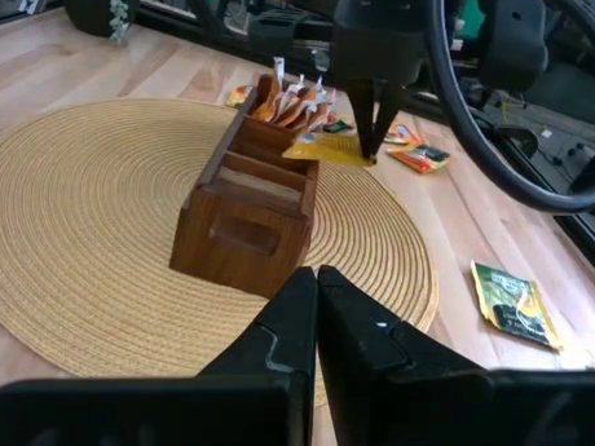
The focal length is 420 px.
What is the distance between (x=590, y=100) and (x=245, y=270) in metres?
5.491

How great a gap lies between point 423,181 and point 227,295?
1.073ft

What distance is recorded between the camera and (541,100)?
4.774 meters

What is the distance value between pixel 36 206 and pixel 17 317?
0.093 metres

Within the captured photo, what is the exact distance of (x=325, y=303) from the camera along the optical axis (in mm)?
87

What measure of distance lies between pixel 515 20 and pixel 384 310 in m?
0.242

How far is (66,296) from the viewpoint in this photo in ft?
0.735

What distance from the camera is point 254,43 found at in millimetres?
279

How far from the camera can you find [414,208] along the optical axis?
1.441ft

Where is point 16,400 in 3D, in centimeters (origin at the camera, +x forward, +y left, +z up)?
(3.4, 2.4, -1.5)

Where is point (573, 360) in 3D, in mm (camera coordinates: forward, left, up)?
(326, -211, -105)

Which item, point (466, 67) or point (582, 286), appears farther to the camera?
point (582, 286)

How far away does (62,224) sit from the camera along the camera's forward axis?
0.265m

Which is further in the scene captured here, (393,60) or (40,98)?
(40,98)

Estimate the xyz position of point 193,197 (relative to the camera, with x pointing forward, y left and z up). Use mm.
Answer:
(238, 60, 15)

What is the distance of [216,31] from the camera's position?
0.667 metres

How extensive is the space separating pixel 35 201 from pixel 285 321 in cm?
26.7

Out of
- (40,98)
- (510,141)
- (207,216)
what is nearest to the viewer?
(207,216)

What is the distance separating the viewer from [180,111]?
44.8 cm

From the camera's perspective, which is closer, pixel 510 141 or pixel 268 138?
pixel 268 138

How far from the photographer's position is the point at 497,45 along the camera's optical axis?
9.67 inches

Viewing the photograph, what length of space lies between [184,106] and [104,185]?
0.186 metres

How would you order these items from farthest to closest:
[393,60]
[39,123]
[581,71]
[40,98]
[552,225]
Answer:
1. [581,71]
2. [552,225]
3. [40,98]
4. [39,123]
5. [393,60]
